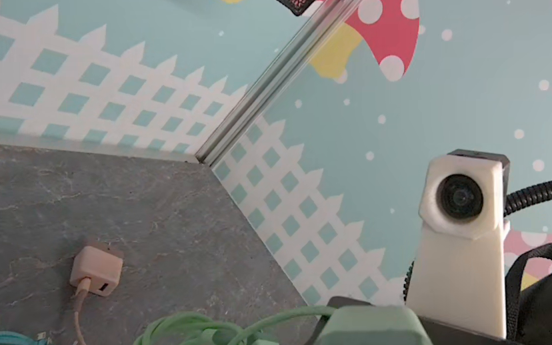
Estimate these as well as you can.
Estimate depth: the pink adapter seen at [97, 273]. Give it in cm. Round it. Around 51 cm.
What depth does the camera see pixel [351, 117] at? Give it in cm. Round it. Around 81 cm.
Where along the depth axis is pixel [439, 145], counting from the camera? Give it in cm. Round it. Around 73 cm.
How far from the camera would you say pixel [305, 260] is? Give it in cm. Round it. Around 85 cm.
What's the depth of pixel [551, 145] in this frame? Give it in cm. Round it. Around 63 cm.
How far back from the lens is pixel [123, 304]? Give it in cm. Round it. Around 53 cm.
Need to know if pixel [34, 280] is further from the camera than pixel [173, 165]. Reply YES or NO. NO.
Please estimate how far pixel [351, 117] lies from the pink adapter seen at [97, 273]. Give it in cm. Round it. Around 48 cm.
